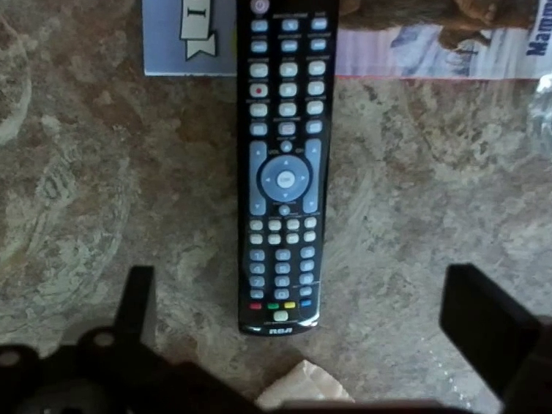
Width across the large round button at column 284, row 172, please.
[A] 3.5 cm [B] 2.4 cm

B

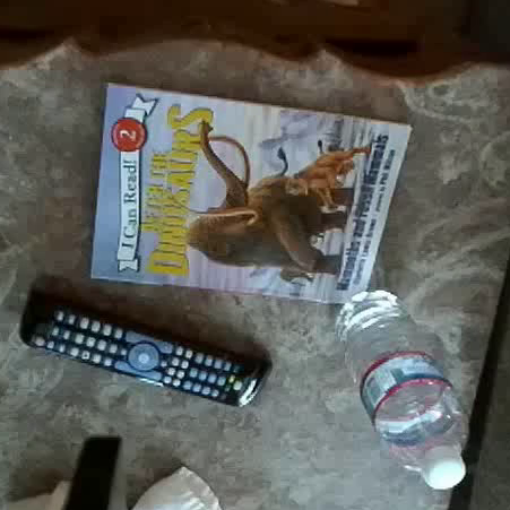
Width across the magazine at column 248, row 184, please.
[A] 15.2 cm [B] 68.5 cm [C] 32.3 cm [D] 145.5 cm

A

